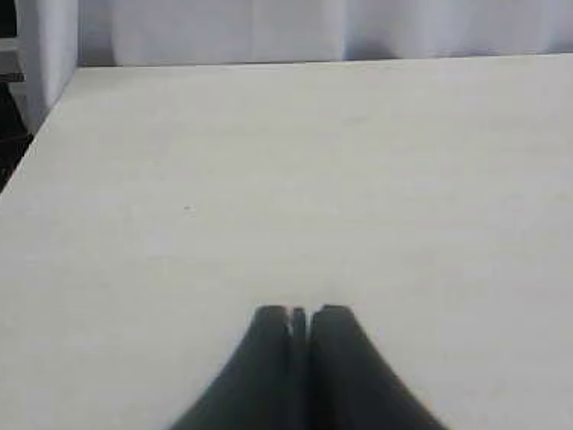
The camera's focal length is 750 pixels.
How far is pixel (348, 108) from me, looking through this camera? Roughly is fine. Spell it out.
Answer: twenty-four inches
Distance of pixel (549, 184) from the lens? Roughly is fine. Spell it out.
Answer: twenty inches
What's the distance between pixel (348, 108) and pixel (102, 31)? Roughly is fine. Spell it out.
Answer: nine inches
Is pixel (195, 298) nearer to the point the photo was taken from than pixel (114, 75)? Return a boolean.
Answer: true
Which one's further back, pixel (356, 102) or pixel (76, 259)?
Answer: pixel (356, 102)
